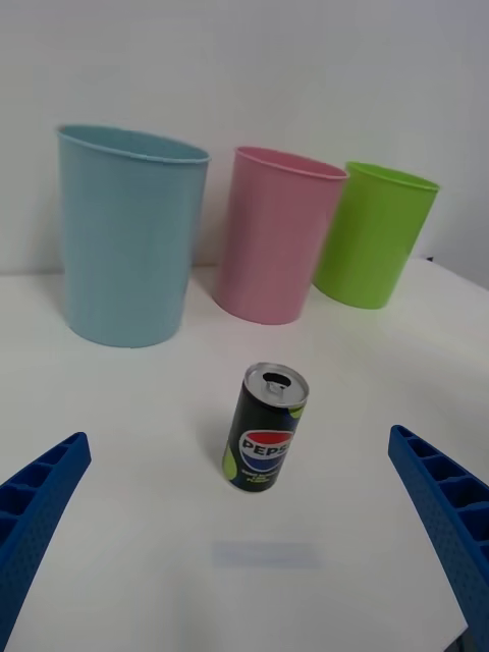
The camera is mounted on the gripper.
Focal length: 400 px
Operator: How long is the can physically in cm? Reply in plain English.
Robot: 11.2 cm, roughly.
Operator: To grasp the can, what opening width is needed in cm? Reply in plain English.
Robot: That'd be about 5.1 cm.
